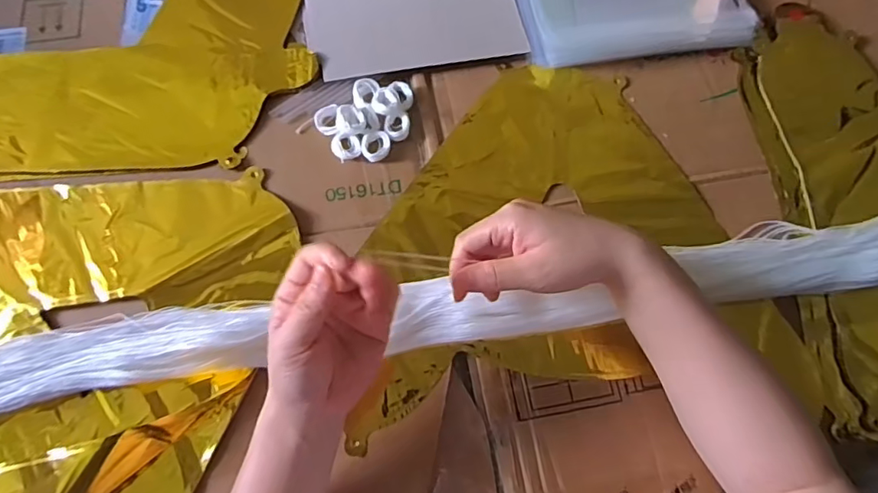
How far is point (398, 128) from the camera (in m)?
0.463
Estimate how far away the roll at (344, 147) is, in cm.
46.1
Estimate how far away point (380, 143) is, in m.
0.459
